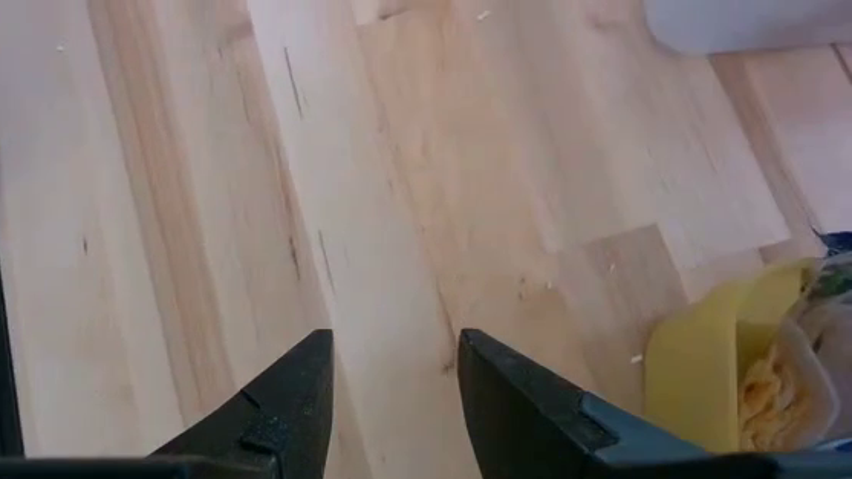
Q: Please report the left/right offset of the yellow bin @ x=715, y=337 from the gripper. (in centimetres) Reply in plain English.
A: In the left-right direction, the yellow bin @ x=715, y=337 is displaced from the claw by 8.8 cm right.
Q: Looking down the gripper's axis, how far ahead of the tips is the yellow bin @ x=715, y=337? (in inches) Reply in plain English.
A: Along the gripper's pointing direction, the yellow bin @ x=715, y=337 lies ahead of the fingertips by 1.0 in.
